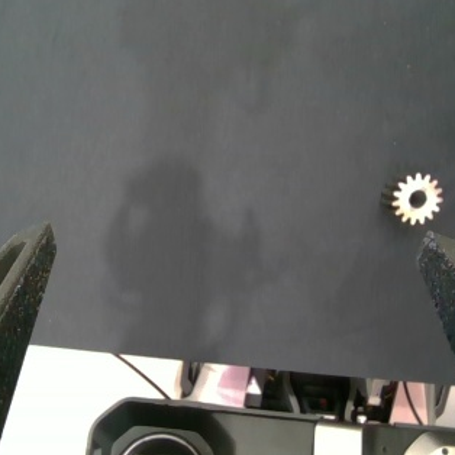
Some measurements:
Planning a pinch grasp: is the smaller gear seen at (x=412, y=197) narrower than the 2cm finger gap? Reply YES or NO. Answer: NO
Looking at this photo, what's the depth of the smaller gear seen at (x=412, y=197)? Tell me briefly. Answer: It's 39.7cm away.
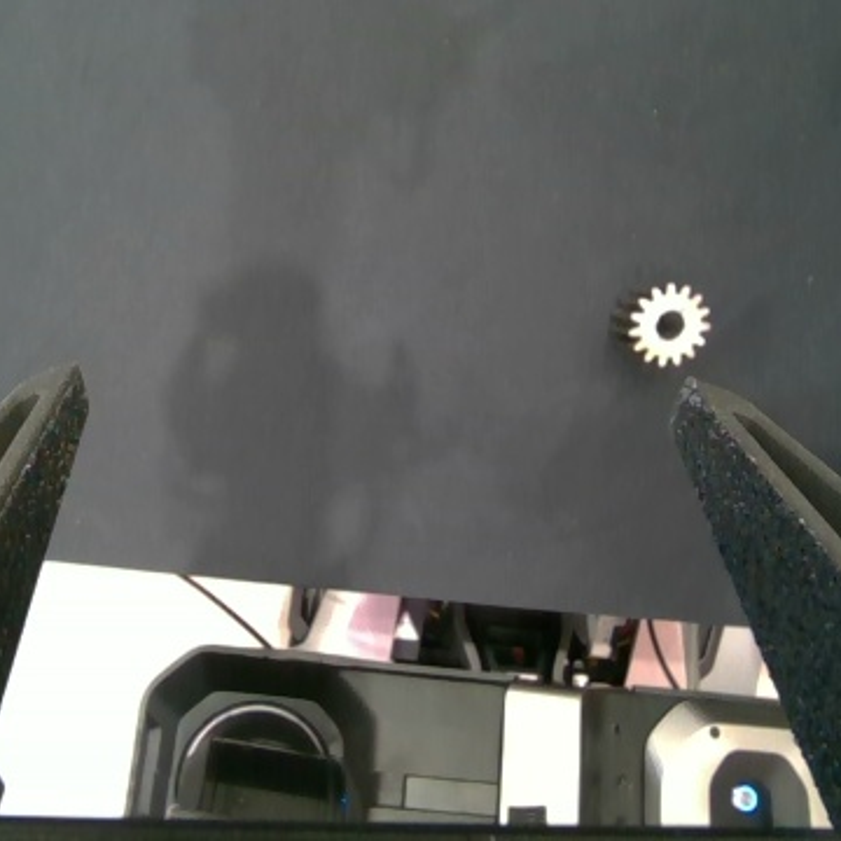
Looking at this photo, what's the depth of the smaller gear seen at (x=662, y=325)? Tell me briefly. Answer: It's 39.8cm away.
